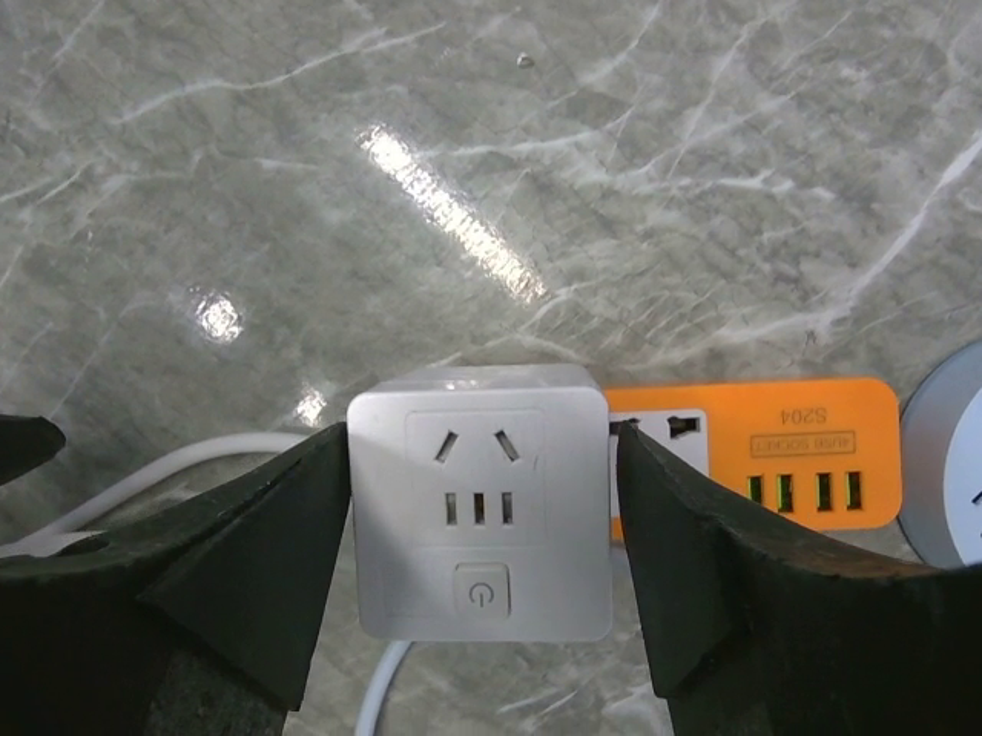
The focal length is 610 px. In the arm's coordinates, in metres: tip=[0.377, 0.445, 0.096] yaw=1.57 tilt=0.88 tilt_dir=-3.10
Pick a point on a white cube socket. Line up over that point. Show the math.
White cube socket: pixel (479, 512)
Going straight down, the gripper lands at: (480, 439)
Gap right in the image ≈ 0.001 m
Gap up in the image ≈ -0.015 m
Image right, in the arm's axes = (cos(yaw), sin(yaw)) = (cos(1.57), sin(1.57)) = (0.001, 1.000)
Image up, in the arm's axes = (-sin(yaw), cos(yaw)) = (-1.000, 0.001)
Move = gap right · image right + gap up · image up = 0.001 · (0.001, 1.000) + (-0.015) · (-1.000, 0.001) = (0.015, 0.001) m
Target = tip + move = (0.377, 0.445) + (0.015, 0.001) = (0.392, 0.446) m
Length of the move = √(0.015² + 0.001²) = 0.015 m
Lined up before moving (within 0.02 m)? 0.015 < 0.02, so yes
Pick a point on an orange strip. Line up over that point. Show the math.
Orange strip: pixel (767, 451)
Going straight down, the gripper lands at: (480, 439)
Gap right in the image ≈ 0.087 m
Gap up in the image ≈ -0.009 m
Image right, in the arm's axes = (cos(yaw), sin(yaw)) = (cos(1.57), sin(1.57)) = (0.001, 1.000)
Image up, in the arm's axes = (-sin(yaw), cos(yaw)) = (-1.000, 0.001)
Move = gap right · image right + gap up · image up = 0.087 · (0.001, 1.000) + (-0.009) · (-1.000, 0.001) = (0.009, 0.087) m
Target = tip + move = (0.377, 0.445) + (0.009, 0.087) = (0.386, 0.532) m
Length of the move = √(0.009² + 0.087²) = 0.087 m
Lined up before moving (within 0.02 m)? 0.087 ≥ 0.02, so no
